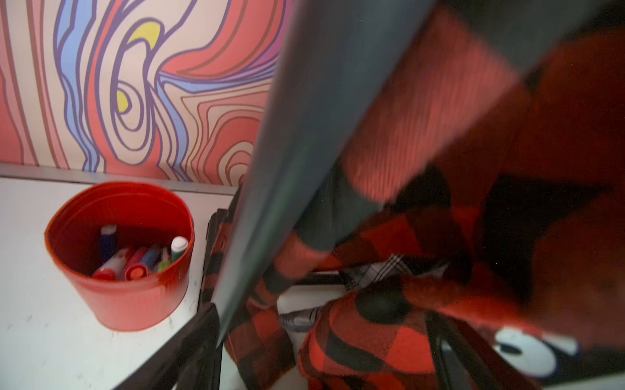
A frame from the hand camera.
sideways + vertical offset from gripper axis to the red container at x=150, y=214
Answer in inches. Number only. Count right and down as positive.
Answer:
(-7.7, 2.1)
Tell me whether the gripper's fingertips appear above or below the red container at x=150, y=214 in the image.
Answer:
below
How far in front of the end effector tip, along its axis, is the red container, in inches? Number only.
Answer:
6.4
